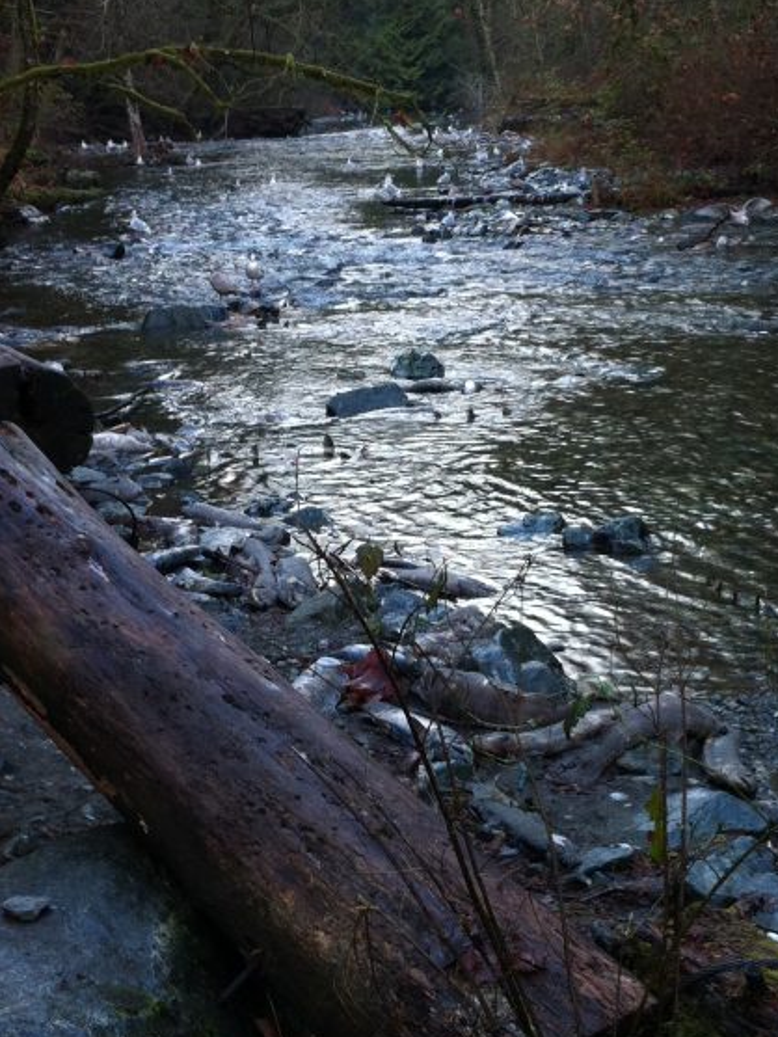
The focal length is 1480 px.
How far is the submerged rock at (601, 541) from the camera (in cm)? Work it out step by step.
Edges: (562, 547), (651, 535)
Real size ≈ 33.5 cm
Size in the image = √((651 - 562)² + (547 - 535)²) = 90 px
Distance = focal length × real size / size in the image = 1480 × 33.5 / 90 = 550.9 cm
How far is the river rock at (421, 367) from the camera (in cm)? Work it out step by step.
Edges: (390, 371), (445, 367)
Real size ≈ 32.1 cm
Size in the image = √((445 - 390)² + (371 - 367)²) = 55 px
Distance = focal length × real size / size in the image = 1480 × 32.1 / 55 = 863.8 cm
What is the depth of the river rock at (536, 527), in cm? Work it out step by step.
Edges: (497, 531), (567, 524)
Real size ≈ 27.3 cm
Size in the image = √((567 - 497)² + (531 - 524)²) = 70 px
Distance = focal length × real size / size in the image = 1480 × 27.3 / 70 = 577.2 cm
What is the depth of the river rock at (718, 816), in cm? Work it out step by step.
Edges: (667, 836), (768, 822)
Real size ≈ 23.9 cm
Size in the image = √((768 - 667)² + (836 - 822)²) = 102 px
Distance = focal length × real size / size in the image = 1480 × 23.9 / 102 = 346.8 cm
